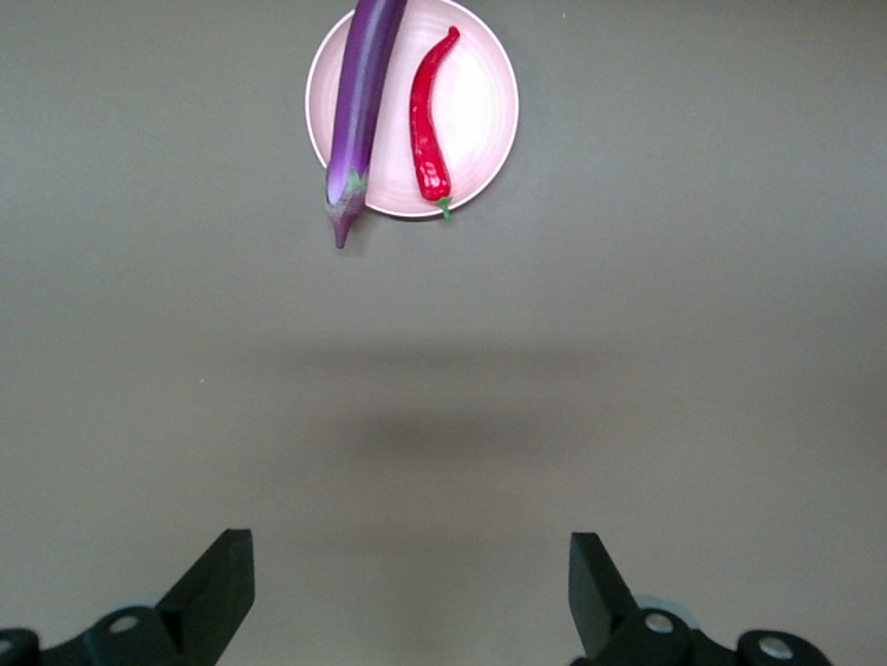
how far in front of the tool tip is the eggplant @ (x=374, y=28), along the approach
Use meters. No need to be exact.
0.33
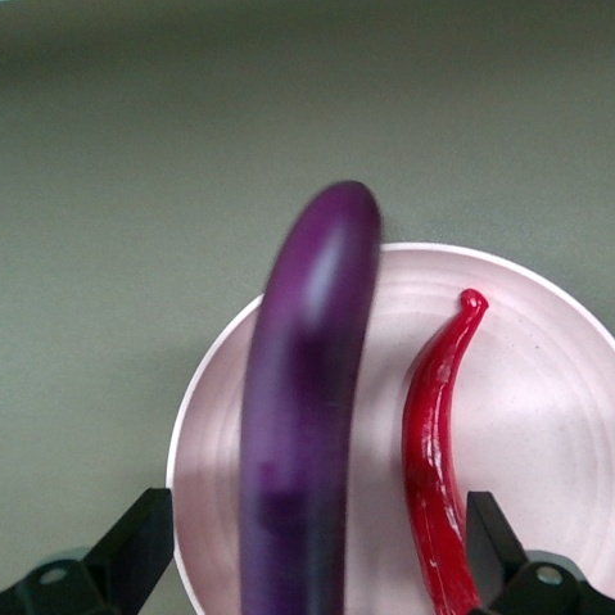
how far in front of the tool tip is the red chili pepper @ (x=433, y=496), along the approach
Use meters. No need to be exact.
0.04
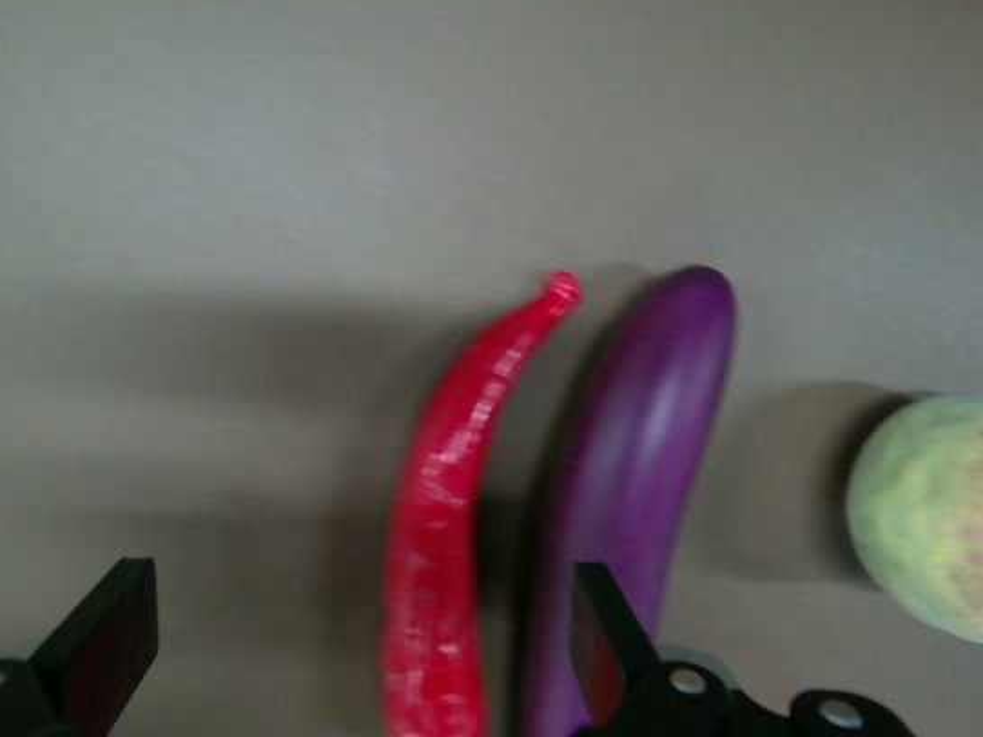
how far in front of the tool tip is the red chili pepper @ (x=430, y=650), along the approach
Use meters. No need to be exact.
0.05
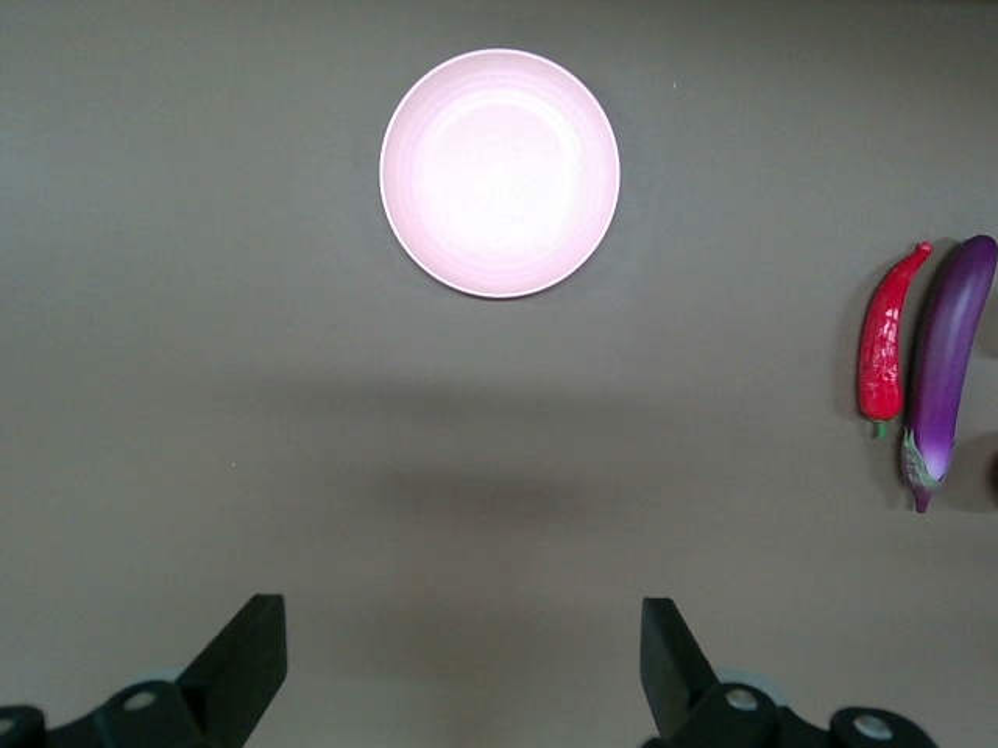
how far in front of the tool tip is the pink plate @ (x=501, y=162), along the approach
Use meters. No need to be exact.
0.37
